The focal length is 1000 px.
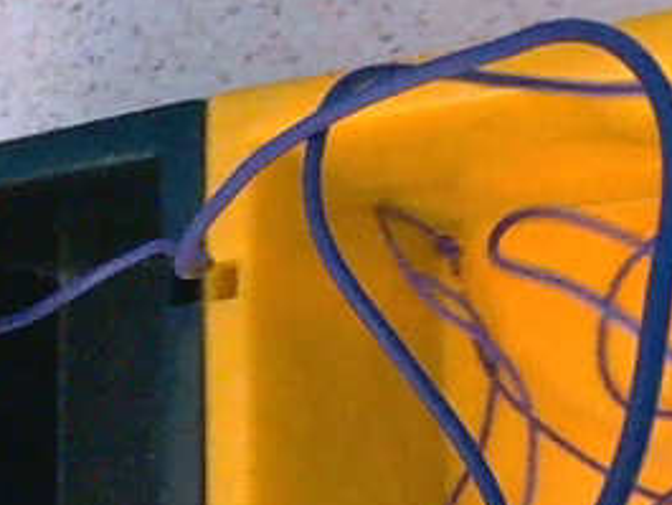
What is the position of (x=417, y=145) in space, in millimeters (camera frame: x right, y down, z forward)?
(15, -19, 184)

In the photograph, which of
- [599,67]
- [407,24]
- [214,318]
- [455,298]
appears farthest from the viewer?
[407,24]

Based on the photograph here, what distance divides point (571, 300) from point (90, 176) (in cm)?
10.6

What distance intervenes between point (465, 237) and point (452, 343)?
26 millimetres

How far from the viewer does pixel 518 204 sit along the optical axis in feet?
0.713

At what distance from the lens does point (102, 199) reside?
0.732 ft

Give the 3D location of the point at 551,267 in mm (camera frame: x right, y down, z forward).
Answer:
(50, 3, 227)

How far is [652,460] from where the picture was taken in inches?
8.20

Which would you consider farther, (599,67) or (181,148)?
(181,148)

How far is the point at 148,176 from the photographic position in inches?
8.06

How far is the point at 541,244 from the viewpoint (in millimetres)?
229

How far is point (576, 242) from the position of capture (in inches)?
8.86

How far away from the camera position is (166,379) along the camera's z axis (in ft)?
0.609

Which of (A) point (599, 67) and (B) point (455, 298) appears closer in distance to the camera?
(A) point (599, 67)

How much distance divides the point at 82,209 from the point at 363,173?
69 mm

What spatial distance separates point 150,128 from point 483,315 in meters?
0.087

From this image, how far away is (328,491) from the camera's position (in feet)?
0.622

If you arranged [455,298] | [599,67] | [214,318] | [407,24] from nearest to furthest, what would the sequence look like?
[599,67] < [214,318] < [455,298] < [407,24]

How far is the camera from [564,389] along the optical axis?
22.2 centimetres

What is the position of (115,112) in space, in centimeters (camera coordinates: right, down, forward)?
(-6.4, -4.0, 31.1)

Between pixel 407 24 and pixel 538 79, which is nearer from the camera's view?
pixel 538 79
